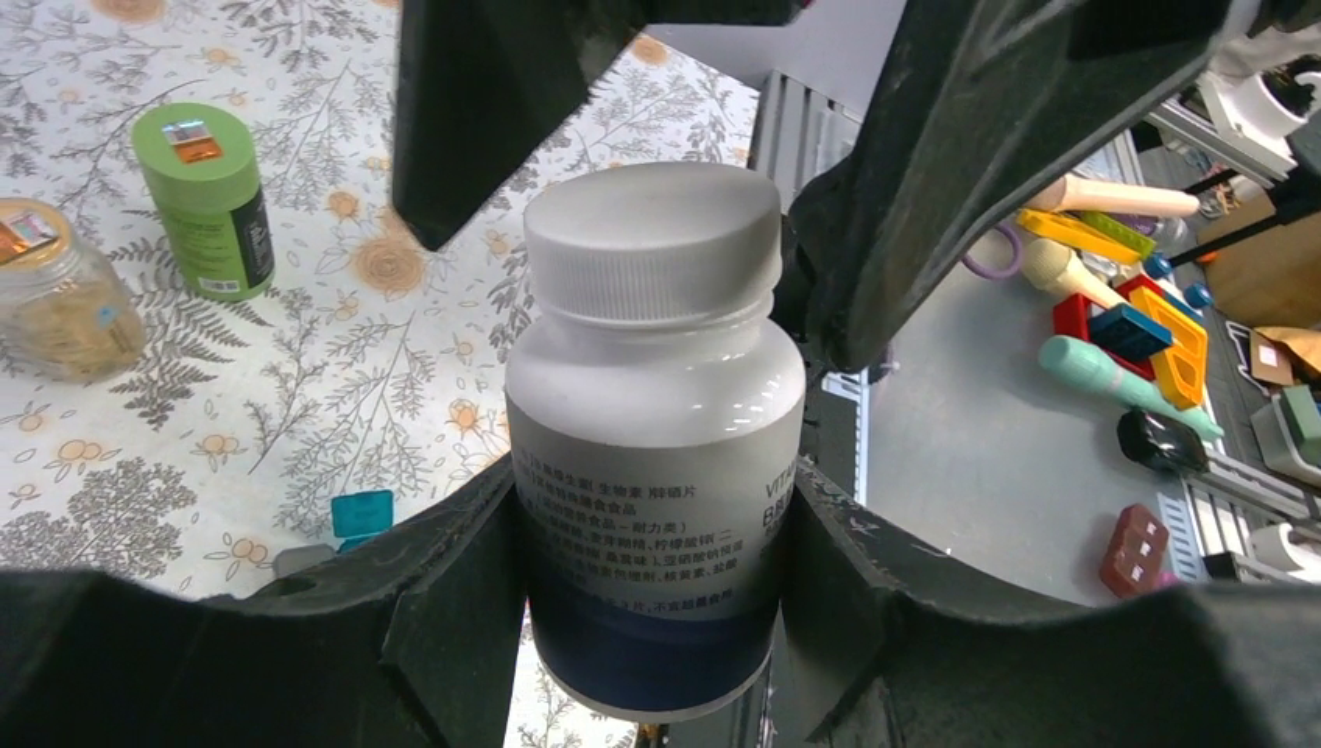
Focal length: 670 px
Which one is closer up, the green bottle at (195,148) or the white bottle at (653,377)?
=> white bottle
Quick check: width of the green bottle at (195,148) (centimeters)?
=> 4.9
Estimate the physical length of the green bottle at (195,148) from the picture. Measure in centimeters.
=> 11.1
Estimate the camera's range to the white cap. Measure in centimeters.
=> 8.7
